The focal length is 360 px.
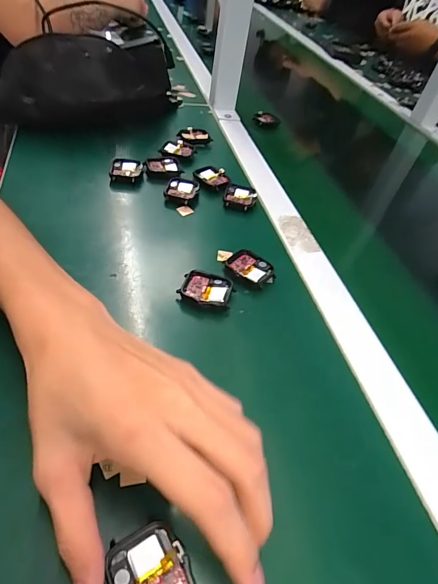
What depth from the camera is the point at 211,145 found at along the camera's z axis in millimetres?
534

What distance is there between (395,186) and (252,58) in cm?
113.2

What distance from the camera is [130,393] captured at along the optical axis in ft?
0.573

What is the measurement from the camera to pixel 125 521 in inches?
8.35

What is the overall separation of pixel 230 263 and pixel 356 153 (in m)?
1.210

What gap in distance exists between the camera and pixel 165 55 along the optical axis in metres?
0.582

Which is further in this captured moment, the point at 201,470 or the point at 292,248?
the point at 292,248

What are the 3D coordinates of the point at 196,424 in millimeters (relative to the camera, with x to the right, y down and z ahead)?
(-11, 65, 179)

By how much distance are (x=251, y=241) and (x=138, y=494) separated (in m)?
0.286

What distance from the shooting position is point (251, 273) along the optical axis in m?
0.349

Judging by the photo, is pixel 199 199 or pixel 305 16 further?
pixel 305 16

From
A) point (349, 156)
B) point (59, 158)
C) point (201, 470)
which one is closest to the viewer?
point (201, 470)

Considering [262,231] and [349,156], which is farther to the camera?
[349,156]

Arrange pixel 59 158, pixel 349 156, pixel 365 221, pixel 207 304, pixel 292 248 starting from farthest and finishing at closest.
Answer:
pixel 349 156 > pixel 365 221 > pixel 59 158 > pixel 292 248 > pixel 207 304

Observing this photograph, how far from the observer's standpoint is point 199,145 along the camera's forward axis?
52.5 centimetres

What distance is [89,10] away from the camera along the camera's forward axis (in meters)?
0.759

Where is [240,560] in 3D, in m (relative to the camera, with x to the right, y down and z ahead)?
(0.009, 0.115, 0.156)

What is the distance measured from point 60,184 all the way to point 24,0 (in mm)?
432

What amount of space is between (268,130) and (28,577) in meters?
1.472

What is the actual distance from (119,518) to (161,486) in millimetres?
80

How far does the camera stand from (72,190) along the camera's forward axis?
1.371ft

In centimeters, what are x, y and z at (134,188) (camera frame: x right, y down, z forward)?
(-10.2, -12.5, 43.6)

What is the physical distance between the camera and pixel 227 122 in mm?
603
